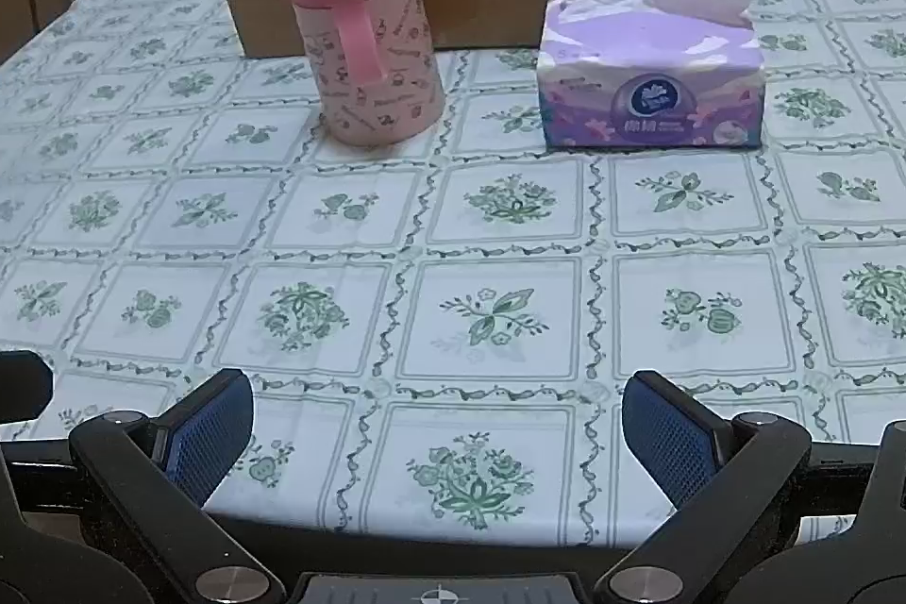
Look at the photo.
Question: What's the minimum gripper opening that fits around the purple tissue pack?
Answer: approx. 84 millimeters

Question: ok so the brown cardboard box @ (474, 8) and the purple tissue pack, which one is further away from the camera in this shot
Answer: the brown cardboard box

